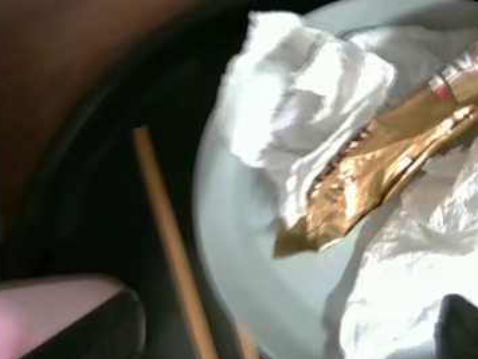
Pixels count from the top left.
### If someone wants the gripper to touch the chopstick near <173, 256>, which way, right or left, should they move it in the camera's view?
Left.

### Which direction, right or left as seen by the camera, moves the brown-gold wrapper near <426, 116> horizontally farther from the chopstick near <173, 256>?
Right.

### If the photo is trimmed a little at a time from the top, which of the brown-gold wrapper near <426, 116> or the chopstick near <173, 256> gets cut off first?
The brown-gold wrapper.

